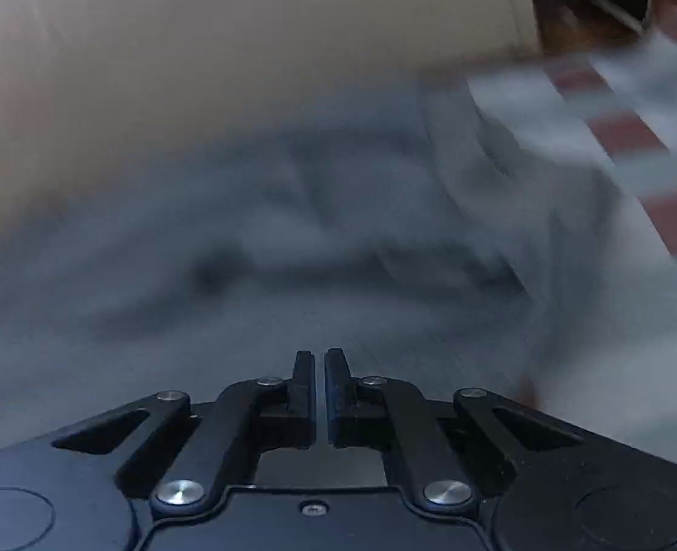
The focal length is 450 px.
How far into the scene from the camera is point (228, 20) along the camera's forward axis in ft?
1.75

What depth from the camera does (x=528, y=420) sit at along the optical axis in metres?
0.08

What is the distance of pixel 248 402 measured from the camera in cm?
8.8

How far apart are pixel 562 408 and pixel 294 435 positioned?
22.3 centimetres

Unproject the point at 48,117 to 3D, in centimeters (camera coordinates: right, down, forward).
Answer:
(-48.1, -26.2, 61.9)

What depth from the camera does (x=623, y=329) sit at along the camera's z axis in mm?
267

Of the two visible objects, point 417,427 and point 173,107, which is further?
point 173,107

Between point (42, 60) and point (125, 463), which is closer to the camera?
point (125, 463)

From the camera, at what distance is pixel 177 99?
24.16 inches

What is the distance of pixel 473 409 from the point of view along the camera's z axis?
0.276 feet

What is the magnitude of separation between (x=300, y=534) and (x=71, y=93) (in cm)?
75.3

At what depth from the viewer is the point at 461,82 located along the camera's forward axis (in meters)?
0.54

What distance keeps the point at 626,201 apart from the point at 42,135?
83.7cm

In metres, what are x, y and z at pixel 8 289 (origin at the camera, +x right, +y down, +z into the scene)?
(-0.491, 0.026, 0.555)

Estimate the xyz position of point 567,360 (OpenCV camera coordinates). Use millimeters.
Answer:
(152, 57, 272)

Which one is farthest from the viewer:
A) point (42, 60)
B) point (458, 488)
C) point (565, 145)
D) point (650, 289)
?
point (42, 60)

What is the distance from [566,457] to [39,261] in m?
0.69

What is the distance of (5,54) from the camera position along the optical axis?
1.727 ft

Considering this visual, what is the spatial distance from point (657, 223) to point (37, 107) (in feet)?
2.79

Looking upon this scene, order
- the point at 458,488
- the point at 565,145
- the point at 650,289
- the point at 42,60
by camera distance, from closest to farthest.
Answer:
the point at 458,488
the point at 650,289
the point at 565,145
the point at 42,60

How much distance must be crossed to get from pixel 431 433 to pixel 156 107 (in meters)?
0.68

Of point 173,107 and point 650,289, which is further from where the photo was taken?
point 173,107

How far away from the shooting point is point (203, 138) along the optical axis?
0.66 meters
